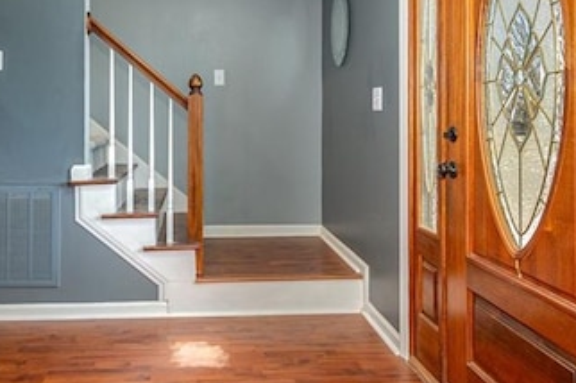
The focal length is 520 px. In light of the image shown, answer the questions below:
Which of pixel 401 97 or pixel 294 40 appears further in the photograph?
pixel 294 40

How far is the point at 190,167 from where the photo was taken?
294 centimetres

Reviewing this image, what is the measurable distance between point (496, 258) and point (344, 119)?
1.91 meters

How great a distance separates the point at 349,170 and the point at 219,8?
5.75ft

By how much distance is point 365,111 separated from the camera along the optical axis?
10.2ft

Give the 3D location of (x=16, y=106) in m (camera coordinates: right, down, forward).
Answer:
(-1.55, -0.48, 2.78)

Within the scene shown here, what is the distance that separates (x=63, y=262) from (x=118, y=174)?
2.16ft

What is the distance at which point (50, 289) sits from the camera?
9.59 ft

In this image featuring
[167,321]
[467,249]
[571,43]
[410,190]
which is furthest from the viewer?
[167,321]

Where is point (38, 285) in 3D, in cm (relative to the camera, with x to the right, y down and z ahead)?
(-143, 53, 290)

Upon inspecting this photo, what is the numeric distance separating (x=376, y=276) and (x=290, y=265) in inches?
24.1

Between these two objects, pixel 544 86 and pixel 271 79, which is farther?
pixel 271 79

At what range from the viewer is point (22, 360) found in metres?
2.43

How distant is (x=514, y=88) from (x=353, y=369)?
1.44m

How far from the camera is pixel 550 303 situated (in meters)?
1.61

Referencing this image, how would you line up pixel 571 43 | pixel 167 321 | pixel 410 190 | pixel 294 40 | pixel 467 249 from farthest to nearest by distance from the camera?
pixel 294 40 > pixel 167 321 > pixel 410 190 > pixel 467 249 > pixel 571 43

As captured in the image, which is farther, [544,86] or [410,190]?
[410,190]

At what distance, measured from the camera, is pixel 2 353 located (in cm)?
249

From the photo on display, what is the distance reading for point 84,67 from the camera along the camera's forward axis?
2814 mm

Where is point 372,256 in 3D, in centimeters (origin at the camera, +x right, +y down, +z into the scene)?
(46, 35, 309)

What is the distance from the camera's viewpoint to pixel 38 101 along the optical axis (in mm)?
2791

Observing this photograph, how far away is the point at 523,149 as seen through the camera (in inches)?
68.2

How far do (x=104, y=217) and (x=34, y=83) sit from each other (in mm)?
864
